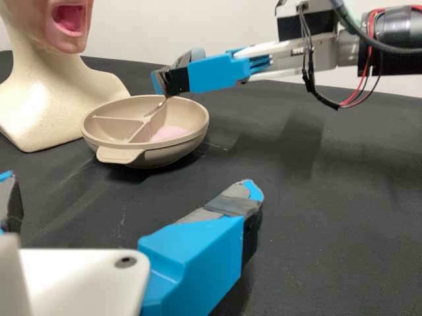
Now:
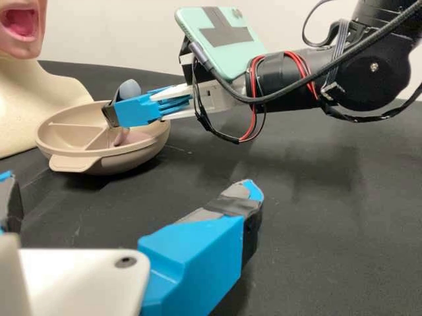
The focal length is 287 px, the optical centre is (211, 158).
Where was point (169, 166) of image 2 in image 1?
[207, 161]
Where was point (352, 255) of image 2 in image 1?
[402, 260]
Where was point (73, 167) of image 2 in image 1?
[119, 159]
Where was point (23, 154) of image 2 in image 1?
[66, 145]
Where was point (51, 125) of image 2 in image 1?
[95, 118]
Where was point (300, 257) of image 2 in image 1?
[347, 259]
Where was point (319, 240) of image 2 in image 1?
[366, 243]
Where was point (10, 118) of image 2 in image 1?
[55, 111]
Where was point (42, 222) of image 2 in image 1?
[88, 211]
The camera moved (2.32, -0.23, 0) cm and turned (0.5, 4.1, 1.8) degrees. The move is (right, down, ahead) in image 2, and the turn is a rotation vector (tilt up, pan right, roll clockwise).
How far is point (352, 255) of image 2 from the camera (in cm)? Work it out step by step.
Same point in image 1: (402, 260)
Lens distortion: small
Corrected for the turn = (402, 260) rotated by (-0.5, -4.1, -1.8) degrees = (377, 253)
Parallax in x = 377 - 352 = 25 px
Pixels from centre = 377 - 211 = 166 px
Depth = (focal length × move right - pixels from centre × move ahead) / parallax = (287 × 2.32 - 166 × 0) / 25 = (665.84 - 0) / 25 = 665.84 / 25 = 26.6 cm
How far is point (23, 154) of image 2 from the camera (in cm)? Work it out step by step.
Same point in image 1: (66, 145)
Lens distortion: small
Corrected for the turn = (66, 145) rotated by (-0.5, -4.1, -1.8) degrees = (39, 152)
Parallax in x = 39 - 23 = 16 px
Pixels from centre = 39 - 211 = -172 px
Depth = (focal length × move right - pixels from centre × move ahead) / parallax = (287 × 2.32 - (-172) × 0) / 16 = (665.84 - 0) / 16 = 665.84 / 16 = 41.6 cm
